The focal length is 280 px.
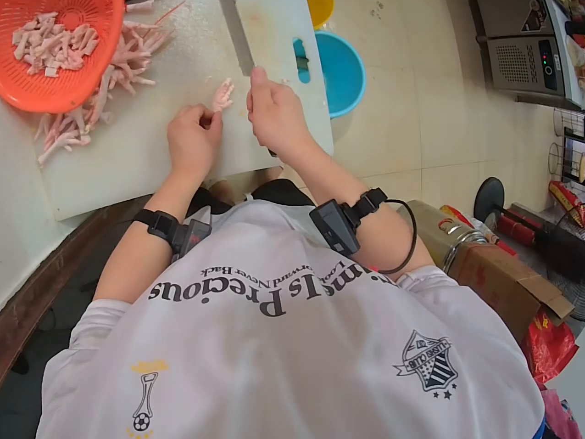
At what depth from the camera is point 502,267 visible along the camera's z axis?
37.08 inches

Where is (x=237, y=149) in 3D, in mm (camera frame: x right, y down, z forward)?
(-100, -130, 504)

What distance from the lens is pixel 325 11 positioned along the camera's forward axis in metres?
0.796

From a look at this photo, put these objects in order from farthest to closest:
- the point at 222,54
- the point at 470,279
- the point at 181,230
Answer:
the point at 470,279
the point at 222,54
the point at 181,230

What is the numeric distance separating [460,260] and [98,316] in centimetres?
133.6

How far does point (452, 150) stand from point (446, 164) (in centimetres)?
12.4

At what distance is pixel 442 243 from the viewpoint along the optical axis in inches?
50.96

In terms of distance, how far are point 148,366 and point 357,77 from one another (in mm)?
1210

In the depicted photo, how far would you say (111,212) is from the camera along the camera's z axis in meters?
0.769

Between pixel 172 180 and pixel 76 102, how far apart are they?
210 millimetres

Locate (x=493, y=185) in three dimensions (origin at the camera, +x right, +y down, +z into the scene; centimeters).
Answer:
(168.9, -30.8, 189.6)

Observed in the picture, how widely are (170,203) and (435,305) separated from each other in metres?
0.365

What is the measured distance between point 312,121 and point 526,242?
219.6 centimetres

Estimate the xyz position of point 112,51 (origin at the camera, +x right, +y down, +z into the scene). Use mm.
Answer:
(-242, -247, 284)

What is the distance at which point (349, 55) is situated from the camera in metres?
0.973

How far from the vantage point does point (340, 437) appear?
129mm

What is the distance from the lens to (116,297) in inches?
11.19

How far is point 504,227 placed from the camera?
194.6 cm

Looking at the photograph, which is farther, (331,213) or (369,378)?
(331,213)

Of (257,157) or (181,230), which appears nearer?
(181,230)

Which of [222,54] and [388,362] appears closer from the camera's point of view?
[388,362]

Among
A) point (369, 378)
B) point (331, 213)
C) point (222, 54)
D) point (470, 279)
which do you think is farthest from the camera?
point (470, 279)

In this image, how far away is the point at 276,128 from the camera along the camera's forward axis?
34.2 cm
